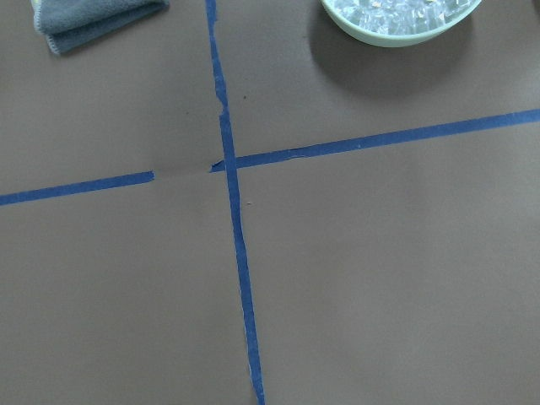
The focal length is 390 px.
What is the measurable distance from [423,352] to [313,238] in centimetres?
12.9

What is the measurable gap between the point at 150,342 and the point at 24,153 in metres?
0.218

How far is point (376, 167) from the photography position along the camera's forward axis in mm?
332

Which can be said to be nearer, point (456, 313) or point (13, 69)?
point (456, 313)

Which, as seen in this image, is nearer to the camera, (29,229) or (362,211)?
(362,211)

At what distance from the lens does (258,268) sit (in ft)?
1.121

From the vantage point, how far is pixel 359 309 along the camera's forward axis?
32.9 cm

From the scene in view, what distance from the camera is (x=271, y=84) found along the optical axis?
0.347 m

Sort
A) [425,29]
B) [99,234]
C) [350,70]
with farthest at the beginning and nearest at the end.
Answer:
[99,234]
[350,70]
[425,29]

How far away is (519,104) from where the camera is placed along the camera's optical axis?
0.320 m

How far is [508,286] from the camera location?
12.39 inches

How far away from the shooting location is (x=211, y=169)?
35.1 cm

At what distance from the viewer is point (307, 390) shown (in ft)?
1.087

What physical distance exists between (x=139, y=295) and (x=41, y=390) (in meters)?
0.131

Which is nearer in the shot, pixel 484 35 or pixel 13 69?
pixel 484 35

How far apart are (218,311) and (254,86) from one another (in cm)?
20.3

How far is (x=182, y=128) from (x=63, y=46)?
0.140 metres

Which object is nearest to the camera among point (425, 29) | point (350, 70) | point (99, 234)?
point (425, 29)

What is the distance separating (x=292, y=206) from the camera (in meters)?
0.340

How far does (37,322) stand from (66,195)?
0.403 ft

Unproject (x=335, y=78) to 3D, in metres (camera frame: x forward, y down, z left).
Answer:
(0.340, -0.107, -0.056)

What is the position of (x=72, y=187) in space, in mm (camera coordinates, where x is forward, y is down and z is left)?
(368, -13, 187)

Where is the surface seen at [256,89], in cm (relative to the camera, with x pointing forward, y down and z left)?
(34.9, -10.0, 1.3)
